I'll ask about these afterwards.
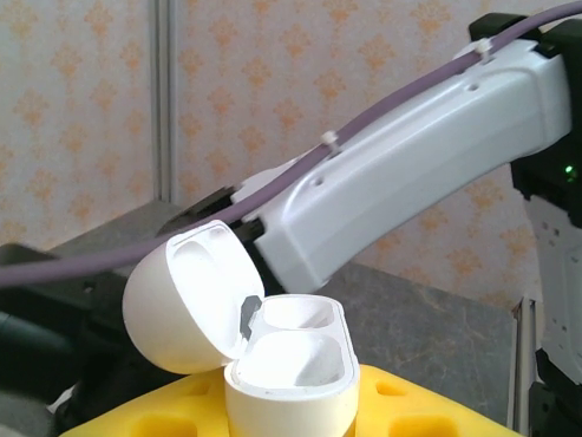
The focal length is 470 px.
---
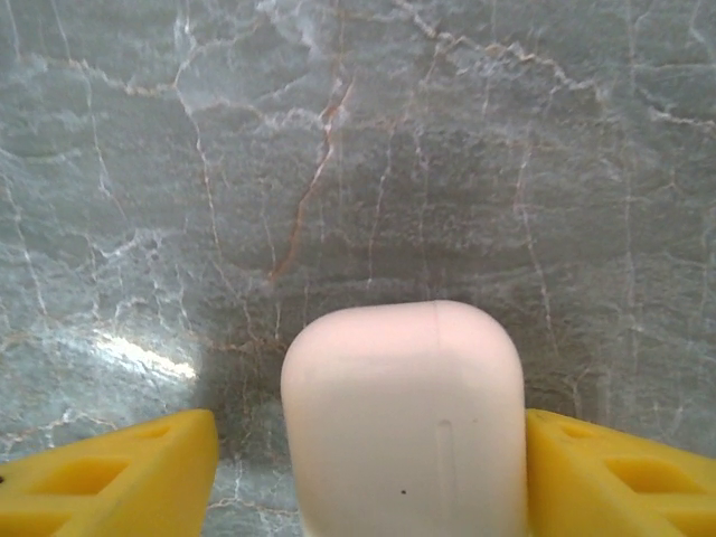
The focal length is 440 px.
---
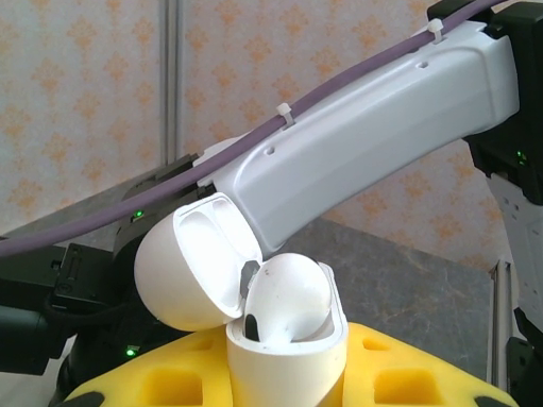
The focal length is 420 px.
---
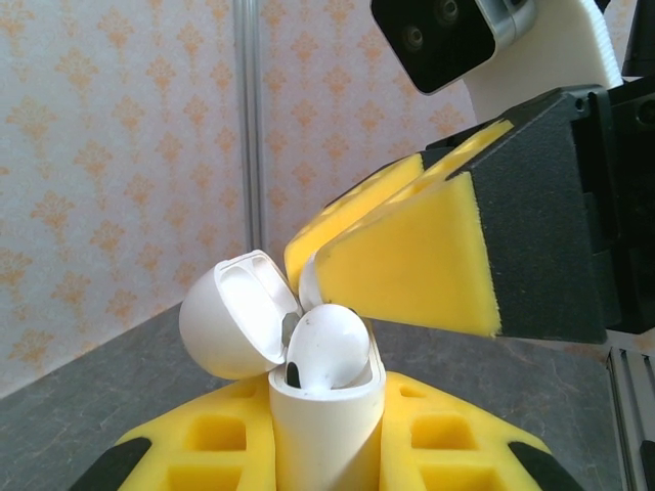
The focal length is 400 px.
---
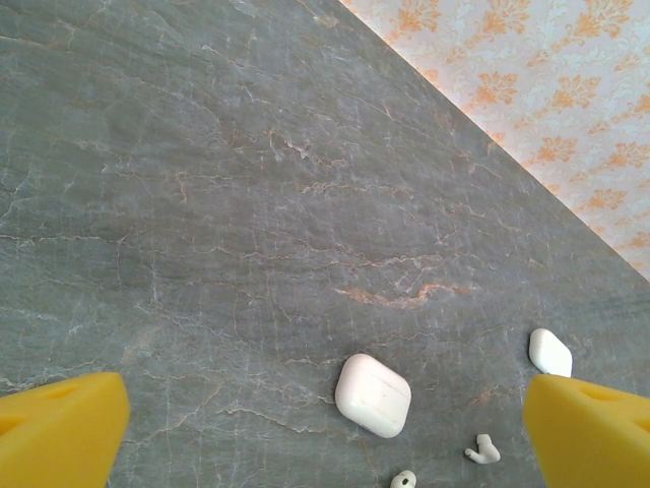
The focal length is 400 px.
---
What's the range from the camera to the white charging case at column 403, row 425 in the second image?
about 72 mm
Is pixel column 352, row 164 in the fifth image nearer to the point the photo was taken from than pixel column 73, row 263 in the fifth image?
no
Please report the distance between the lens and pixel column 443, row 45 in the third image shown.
about 221 mm
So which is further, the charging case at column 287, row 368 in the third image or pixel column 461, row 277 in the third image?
pixel column 461, row 277 in the third image
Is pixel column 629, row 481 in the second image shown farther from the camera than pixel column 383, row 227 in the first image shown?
no
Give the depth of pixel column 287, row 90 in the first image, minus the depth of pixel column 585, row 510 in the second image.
754 mm
